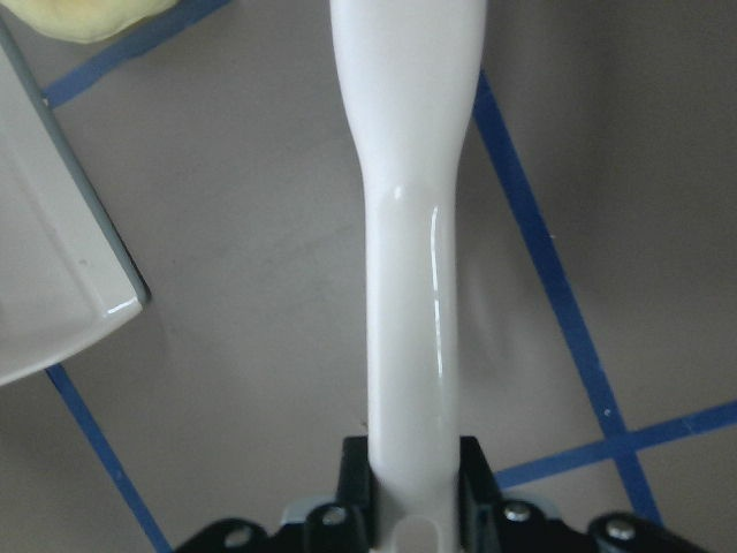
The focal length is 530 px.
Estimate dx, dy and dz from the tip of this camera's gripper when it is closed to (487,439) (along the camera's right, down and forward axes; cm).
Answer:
(3.9, 1.5, 7.9)

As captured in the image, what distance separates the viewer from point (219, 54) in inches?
8.34

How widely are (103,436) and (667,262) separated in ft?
0.903

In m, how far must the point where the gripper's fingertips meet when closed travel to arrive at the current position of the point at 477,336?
0.081

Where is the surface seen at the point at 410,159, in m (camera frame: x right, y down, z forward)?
(0.009, -0.028, 0.134)

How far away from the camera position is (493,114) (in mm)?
203

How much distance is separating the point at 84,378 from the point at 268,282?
0.113m

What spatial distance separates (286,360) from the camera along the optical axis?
24.4 cm

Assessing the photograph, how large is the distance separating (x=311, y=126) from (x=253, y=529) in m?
0.154

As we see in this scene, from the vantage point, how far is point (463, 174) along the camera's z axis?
0.210 metres

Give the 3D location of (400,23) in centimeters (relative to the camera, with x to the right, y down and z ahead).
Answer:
(0.6, -6.2, 13.2)

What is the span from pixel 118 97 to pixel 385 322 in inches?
6.50

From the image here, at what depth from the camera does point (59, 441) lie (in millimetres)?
277

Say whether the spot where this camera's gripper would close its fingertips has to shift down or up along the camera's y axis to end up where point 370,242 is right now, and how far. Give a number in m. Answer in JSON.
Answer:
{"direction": "up", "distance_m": 0.068}

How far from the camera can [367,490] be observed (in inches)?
5.01

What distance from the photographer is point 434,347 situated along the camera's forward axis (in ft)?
0.435

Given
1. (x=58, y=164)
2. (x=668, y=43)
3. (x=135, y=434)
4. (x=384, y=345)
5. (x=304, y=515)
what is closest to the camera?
(x=304, y=515)

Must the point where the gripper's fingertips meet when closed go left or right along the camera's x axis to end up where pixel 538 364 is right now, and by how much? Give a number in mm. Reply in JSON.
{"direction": "right", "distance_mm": 58}

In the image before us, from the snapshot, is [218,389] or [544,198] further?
[218,389]

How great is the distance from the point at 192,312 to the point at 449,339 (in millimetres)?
151

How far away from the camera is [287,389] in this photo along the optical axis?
0.248m

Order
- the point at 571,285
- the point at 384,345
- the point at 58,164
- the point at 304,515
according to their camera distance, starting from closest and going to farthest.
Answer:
the point at 304,515, the point at 384,345, the point at 571,285, the point at 58,164

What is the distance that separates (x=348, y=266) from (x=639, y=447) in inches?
5.80

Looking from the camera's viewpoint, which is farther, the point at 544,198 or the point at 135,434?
the point at 135,434

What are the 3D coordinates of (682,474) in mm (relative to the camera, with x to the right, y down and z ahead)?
(132, 87, 228)

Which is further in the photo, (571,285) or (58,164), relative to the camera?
(58,164)

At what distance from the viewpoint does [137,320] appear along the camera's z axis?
0.823 ft
